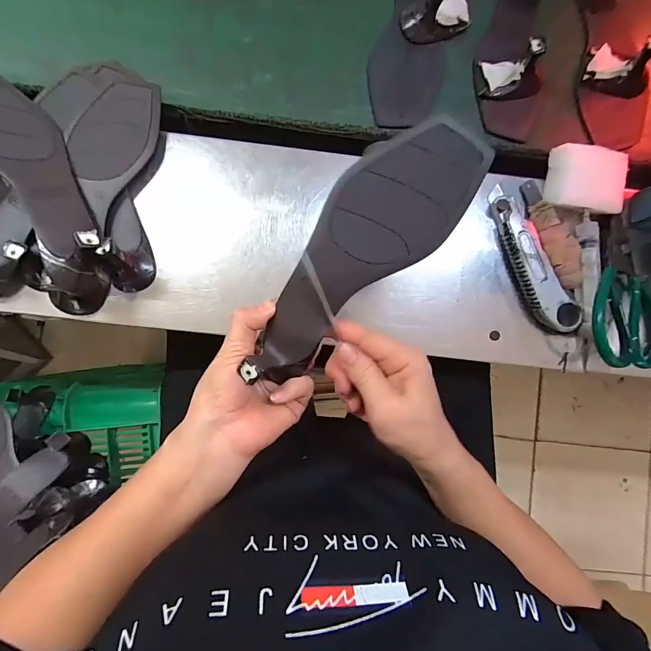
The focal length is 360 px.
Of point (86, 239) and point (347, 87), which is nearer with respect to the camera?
point (86, 239)

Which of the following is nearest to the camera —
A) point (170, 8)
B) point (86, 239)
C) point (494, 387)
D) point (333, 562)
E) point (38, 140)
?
point (333, 562)

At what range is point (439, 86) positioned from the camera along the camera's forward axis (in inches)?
16.00

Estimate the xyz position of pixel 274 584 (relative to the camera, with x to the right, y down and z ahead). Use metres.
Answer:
(-0.026, 0.132, 0.186)

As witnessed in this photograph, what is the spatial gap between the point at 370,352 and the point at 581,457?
4.266ft

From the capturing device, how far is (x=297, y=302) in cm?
26.9

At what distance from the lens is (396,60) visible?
40.5 centimetres

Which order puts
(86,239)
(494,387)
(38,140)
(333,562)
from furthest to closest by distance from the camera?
(494,387), (38,140), (86,239), (333,562)

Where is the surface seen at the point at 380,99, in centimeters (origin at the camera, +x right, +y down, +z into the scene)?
(6.0, -24.8, 39.9)

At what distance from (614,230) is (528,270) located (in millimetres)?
107

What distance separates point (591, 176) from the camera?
0.371 meters

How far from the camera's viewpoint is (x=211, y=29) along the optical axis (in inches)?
15.38

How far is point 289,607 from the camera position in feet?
0.586

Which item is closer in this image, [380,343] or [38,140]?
[380,343]

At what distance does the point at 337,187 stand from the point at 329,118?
201mm

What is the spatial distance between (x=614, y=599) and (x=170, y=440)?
53.82 inches

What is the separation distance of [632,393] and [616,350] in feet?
3.581

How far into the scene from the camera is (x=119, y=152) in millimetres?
350

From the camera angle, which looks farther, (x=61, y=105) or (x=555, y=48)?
(x=555, y=48)

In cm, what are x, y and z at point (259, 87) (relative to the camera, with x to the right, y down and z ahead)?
(-7.2, -25.7, 39.3)

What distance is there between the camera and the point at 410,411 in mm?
261

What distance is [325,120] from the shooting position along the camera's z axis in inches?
15.75

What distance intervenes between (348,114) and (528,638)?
0.452m
